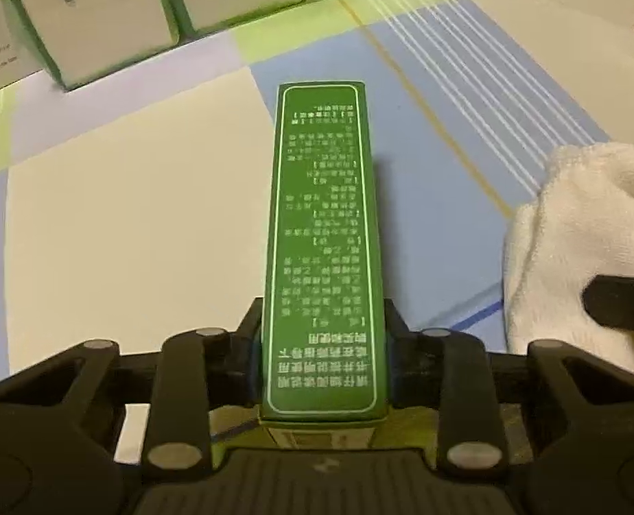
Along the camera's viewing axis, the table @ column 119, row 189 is 23 cm out.
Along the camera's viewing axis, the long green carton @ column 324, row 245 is 13 cm out.
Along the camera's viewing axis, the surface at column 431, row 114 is 23 cm out.
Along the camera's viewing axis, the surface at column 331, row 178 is 14 cm out.
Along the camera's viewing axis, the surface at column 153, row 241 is 21 cm out.
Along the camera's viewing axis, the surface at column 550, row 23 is 26 cm out.
